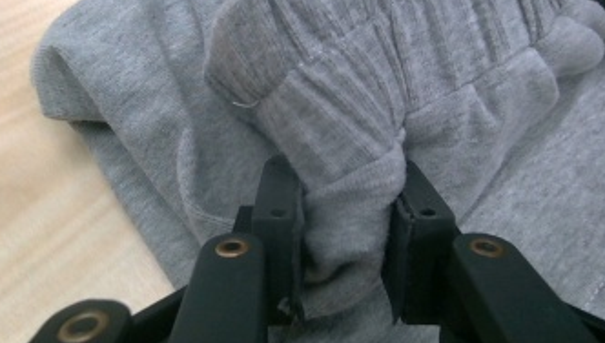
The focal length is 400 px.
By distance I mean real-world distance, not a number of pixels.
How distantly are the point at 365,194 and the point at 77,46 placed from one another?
0.076 m

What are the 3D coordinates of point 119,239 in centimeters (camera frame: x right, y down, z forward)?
(-5.2, 1.9, 11.2)

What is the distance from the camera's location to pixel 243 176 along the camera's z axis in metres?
0.096

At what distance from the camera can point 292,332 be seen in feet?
0.286

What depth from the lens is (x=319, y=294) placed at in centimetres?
8.8

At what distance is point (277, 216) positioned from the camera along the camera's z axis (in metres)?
0.075

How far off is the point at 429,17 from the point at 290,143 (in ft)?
0.147

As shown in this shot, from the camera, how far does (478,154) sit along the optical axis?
0.316 feet

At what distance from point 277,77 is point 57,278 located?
8.1cm

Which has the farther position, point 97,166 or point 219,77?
point 97,166

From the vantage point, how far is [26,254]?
10.8 centimetres

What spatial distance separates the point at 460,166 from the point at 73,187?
0.109 m

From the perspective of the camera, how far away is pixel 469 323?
6.5 centimetres

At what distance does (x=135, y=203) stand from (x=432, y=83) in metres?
0.081

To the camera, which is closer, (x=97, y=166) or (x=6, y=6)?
(x=97, y=166)

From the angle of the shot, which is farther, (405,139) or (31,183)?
(31,183)

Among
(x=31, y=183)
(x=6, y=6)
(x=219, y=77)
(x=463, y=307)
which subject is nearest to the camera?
(x=463, y=307)

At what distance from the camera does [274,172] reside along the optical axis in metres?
0.088

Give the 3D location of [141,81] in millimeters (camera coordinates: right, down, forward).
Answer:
(-39, -22, 94)

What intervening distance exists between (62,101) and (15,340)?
62 mm

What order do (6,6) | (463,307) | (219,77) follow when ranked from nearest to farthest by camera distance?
(463,307) → (219,77) → (6,6)

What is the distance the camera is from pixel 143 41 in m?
0.097

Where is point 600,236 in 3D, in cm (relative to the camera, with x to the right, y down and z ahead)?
(7.8, 1.7, 10.3)
